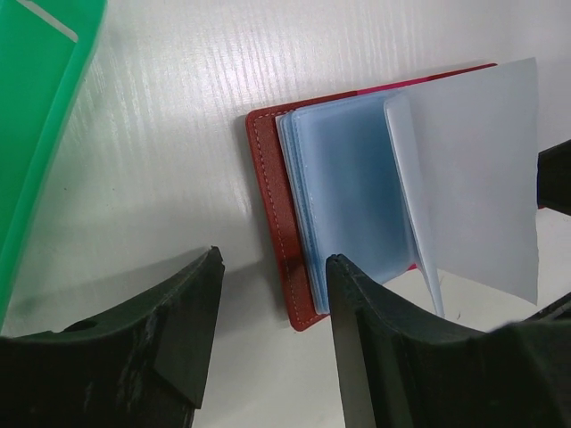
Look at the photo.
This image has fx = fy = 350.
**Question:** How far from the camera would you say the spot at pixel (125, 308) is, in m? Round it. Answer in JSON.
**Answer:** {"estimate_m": 0.09}

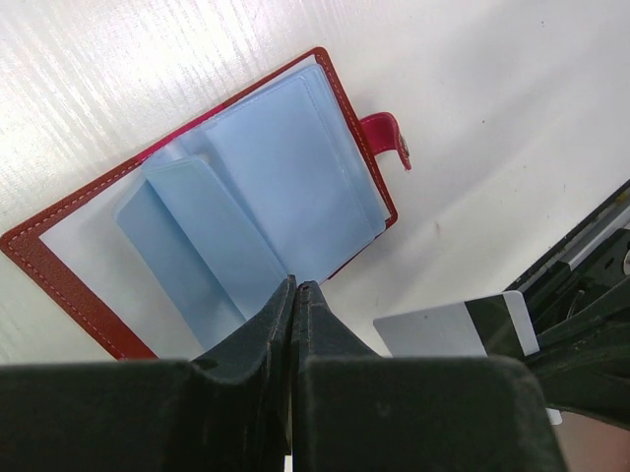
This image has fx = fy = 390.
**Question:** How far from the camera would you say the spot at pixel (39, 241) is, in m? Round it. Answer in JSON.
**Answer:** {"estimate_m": 0.15}

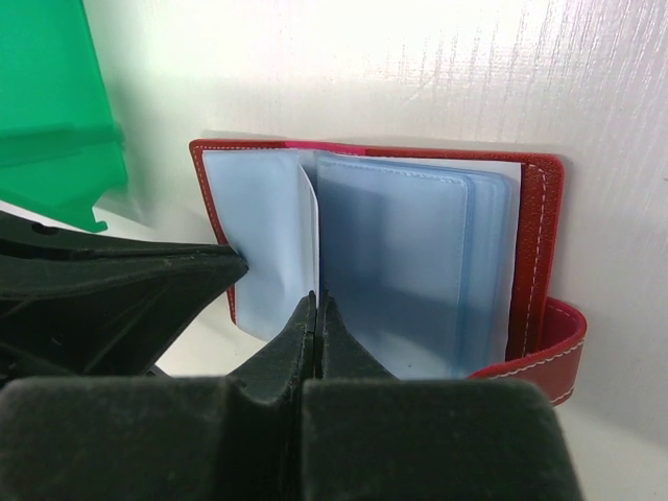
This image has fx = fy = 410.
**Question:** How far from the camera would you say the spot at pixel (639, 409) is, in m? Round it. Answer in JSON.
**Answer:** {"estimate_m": 0.11}

